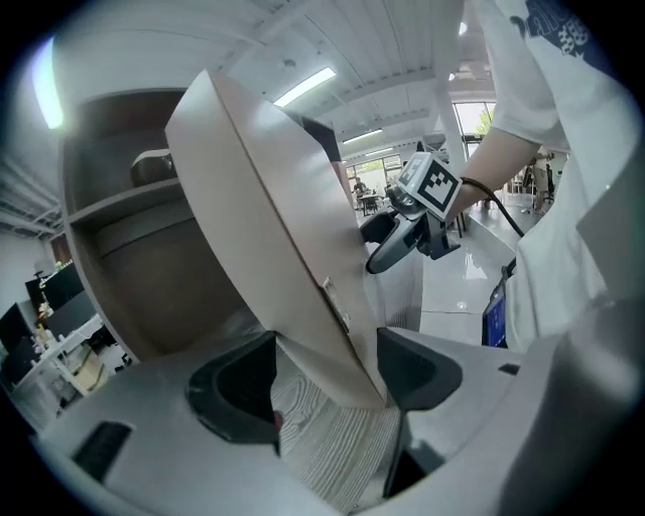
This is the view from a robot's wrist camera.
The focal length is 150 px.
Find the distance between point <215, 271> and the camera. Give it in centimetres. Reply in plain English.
Point <215, 271> has a depth from the camera of 36.0 centimetres.
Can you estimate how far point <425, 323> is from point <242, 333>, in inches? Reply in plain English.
Point <425, 323> lies at a distance from point <242, 333> of about 46.9 inches.
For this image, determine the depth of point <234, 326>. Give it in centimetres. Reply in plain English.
Relative to the camera, point <234, 326> sits at a depth of 33.5 centimetres.
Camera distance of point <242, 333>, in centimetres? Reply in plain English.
Point <242, 333> appears at a camera distance of 30.5 centimetres.
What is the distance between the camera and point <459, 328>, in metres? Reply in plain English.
Point <459, 328> lies at roughly 0.803 metres from the camera.
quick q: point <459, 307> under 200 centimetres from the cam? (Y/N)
Y
